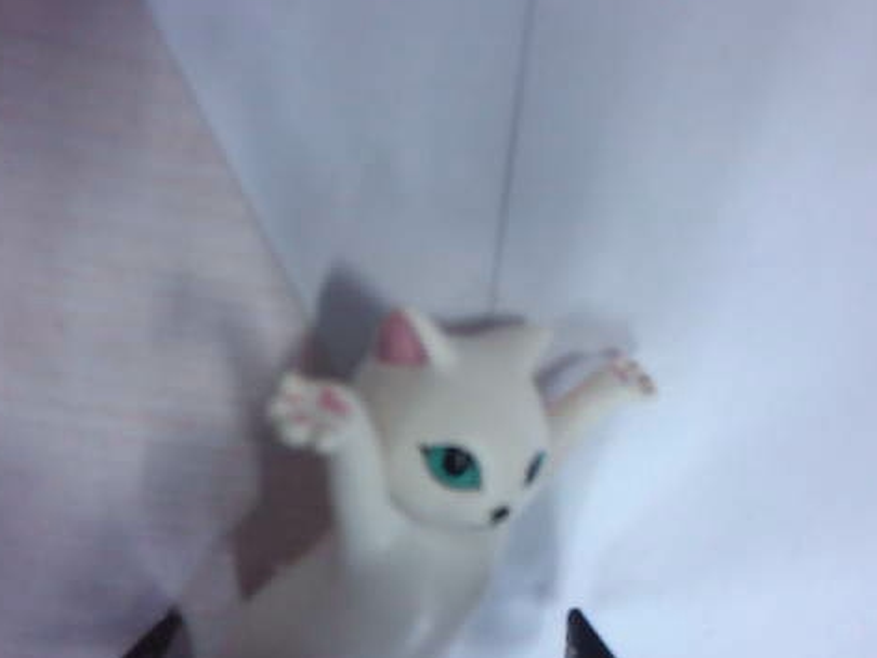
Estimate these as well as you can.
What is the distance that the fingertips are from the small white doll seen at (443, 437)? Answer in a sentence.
The distance separating the small white doll seen at (443, 437) from the fingertips is 3.5 centimeters.
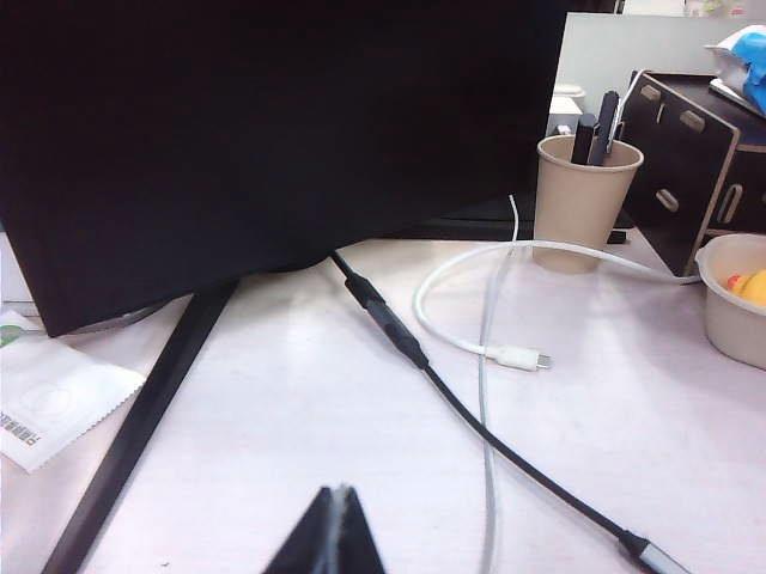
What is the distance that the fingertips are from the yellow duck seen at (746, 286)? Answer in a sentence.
The distance separating the yellow duck seen at (746, 286) from the fingertips is 36.5 centimeters.
